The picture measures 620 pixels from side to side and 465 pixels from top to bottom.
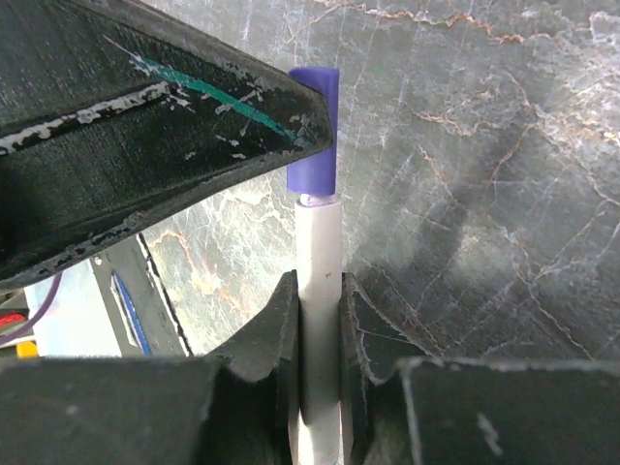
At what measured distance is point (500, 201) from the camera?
108mm

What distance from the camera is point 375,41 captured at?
0.135m

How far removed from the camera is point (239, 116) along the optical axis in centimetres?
8.8

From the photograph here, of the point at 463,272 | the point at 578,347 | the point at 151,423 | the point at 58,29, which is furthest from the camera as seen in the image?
the point at 463,272

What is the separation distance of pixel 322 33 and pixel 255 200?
0.256 feet

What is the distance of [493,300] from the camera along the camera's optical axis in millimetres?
112

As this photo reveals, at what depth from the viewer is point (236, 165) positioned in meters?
0.092

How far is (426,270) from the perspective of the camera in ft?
0.418

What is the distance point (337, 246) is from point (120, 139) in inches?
2.24

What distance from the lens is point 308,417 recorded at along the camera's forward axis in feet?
0.392

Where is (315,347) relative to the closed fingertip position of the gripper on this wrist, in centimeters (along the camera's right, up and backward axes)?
(-0.3, -1.5, 3.3)

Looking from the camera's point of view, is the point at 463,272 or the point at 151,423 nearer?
the point at 151,423

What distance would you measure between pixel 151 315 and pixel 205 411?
0.303 metres

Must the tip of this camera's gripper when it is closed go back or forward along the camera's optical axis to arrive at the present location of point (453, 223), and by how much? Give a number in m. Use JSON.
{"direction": "back", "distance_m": 0.031}

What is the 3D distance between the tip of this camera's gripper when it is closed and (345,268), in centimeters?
1.0

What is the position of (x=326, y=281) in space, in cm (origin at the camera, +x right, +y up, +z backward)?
(0.5, -1.3, -11.2)

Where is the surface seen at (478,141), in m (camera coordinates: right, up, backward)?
(0.046, 0.025, -0.111)

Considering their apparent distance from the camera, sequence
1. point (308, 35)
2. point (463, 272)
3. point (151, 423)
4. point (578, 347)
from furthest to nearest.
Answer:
point (308, 35) → point (463, 272) → point (578, 347) → point (151, 423)

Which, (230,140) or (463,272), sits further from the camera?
(463,272)

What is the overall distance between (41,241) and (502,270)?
107 millimetres

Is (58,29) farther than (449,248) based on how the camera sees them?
No

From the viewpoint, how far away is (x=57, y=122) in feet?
0.253

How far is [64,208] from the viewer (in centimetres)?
8.4

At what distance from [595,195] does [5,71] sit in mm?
119

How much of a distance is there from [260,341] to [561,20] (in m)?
0.099

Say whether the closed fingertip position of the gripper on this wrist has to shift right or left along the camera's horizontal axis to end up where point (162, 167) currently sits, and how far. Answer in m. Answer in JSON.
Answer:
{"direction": "left", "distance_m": 0.035}

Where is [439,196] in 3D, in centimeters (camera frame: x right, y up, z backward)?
(3.8, 1.1, -12.2)
